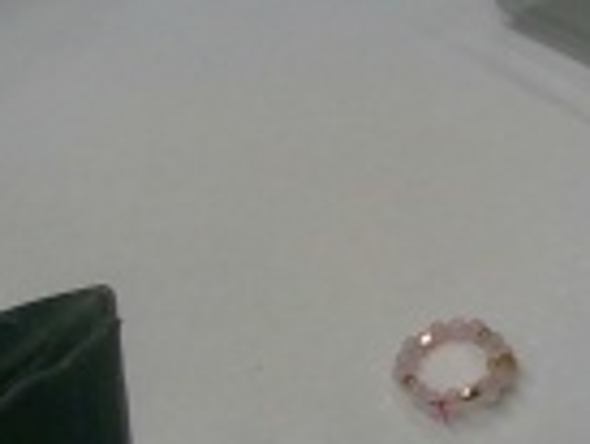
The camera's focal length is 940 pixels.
How far back from the lens is the spot at pixel (506, 316)?
A. 596 mm
B. 1004 mm
C. 354 mm
D. 210 mm
Answer:
D
Which one is closer up, the spot at pixel (432, 407) or the spot at pixel (170, 217)?
A. the spot at pixel (432, 407)
B. the spot at pixel (170, 217)
Answer:
A
Check if the spot at pixel (389, 377) is closer to camera than the spot at pixel (40, 92).
A. Yes
B. No
Answer:
A
The spot at pixel (256, 437) — depth?
A. 818 mm
B. 1671 mm
C. 196 mm
D. 401 mm
Answer:
C
Work out how far the spot at pixel (299, 329) is from the camera's viewpoint.
A. 218 mm
B. 459 mm
Answer:
A
